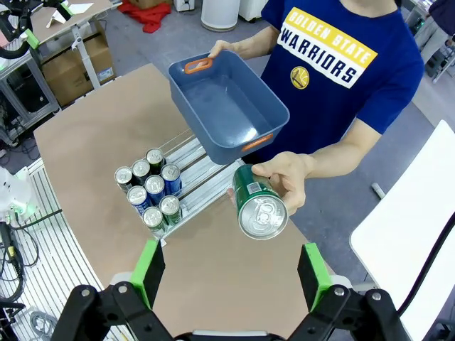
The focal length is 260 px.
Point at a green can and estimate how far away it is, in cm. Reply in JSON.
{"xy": [169, 204], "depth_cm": 66.9}
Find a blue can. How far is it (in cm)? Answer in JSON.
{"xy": [138, 198], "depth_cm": 66.7}
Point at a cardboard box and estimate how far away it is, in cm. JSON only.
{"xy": [65, 74], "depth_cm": 190.5}
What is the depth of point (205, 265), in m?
0.73
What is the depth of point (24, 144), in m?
1.79
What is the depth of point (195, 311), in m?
0.67
